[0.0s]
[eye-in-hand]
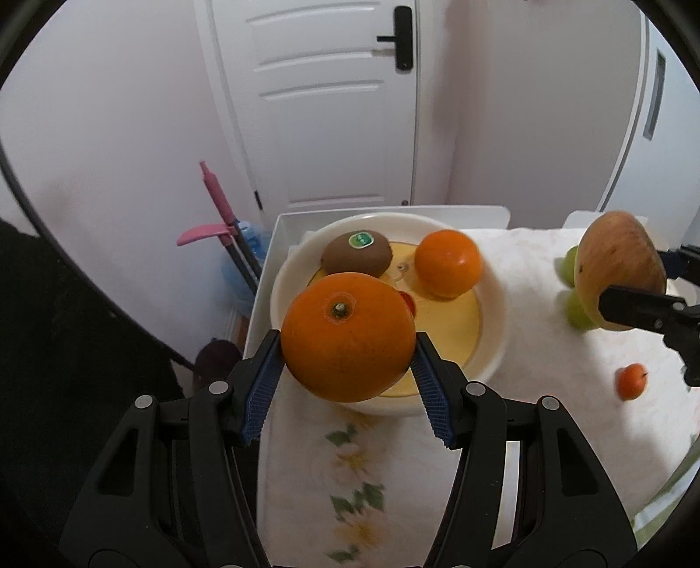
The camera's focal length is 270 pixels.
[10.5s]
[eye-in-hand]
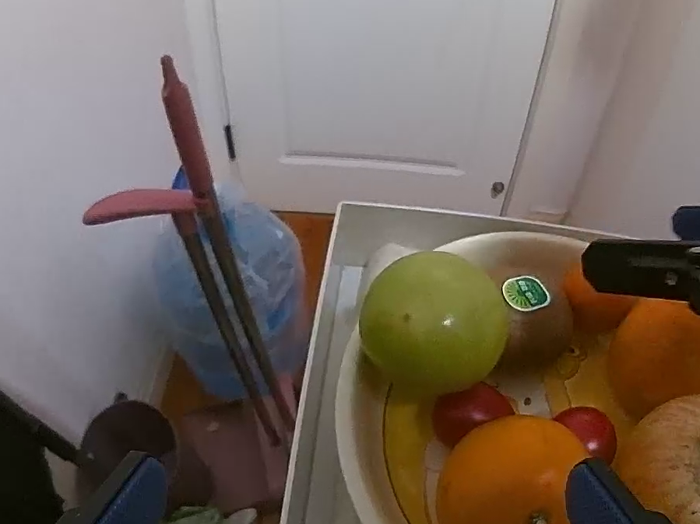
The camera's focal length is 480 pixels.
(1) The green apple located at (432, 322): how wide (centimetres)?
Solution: 5.2
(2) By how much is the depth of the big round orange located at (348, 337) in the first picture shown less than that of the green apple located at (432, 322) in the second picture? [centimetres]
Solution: 6.3
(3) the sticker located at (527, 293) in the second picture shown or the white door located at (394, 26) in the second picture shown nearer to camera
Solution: sticker
